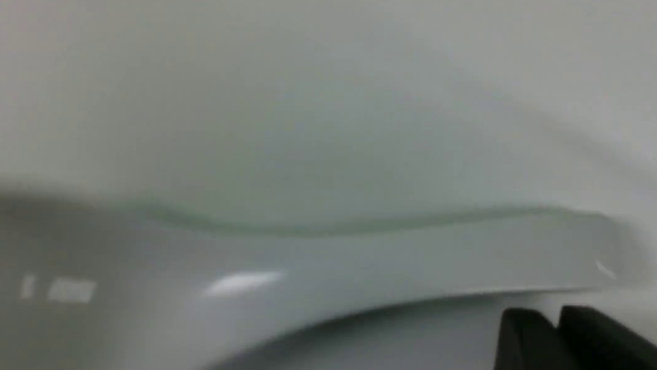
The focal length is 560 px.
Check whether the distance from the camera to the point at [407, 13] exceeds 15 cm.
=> no
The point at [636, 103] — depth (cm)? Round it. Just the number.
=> 12
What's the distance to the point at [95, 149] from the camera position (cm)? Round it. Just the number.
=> 12
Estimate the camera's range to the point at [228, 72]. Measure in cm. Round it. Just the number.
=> 12
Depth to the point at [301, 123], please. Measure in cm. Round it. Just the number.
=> 12
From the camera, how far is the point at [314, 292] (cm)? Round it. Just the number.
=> 13
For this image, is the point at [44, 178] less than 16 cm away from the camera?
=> yes
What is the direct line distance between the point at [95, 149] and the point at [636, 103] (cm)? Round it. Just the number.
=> 12
